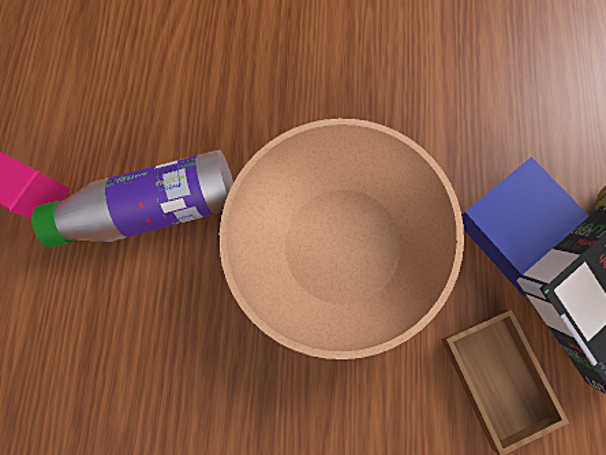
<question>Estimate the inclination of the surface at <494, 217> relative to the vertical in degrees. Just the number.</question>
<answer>90</answer>
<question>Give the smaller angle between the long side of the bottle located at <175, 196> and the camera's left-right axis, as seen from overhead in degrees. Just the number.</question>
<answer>14</answer>
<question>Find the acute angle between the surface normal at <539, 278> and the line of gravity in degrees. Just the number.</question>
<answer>67</answer>
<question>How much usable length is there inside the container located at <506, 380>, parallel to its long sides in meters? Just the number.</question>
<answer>0.067</answer>
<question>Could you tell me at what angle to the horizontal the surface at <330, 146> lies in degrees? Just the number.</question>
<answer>63</answer>
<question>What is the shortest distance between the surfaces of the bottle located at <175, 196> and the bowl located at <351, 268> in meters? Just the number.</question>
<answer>0.010</answer>
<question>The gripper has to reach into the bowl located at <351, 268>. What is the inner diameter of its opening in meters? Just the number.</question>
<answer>0.141</answer>
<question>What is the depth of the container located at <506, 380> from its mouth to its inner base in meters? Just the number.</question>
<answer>0.018</answer>
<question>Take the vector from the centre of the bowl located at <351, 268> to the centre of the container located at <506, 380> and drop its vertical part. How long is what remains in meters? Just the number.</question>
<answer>0.136</answer>
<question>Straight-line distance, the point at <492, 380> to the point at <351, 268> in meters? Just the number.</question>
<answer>0.118</answer>
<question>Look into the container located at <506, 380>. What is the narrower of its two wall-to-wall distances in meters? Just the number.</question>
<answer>0.041</answer>
